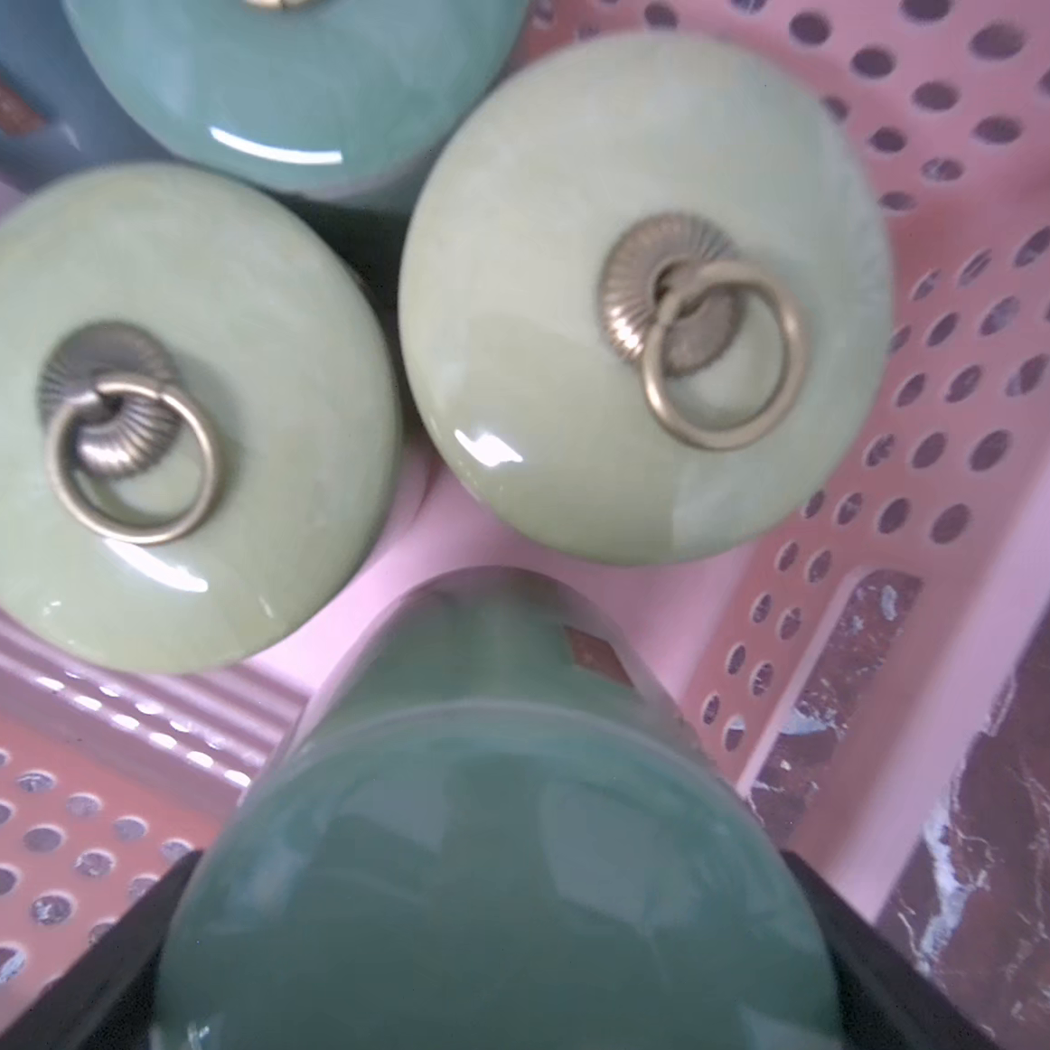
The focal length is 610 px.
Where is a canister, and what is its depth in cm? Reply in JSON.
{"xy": [647, 287], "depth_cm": 8.8}
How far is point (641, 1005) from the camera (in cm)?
6.0
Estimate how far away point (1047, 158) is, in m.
0.13
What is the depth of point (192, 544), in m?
0.10
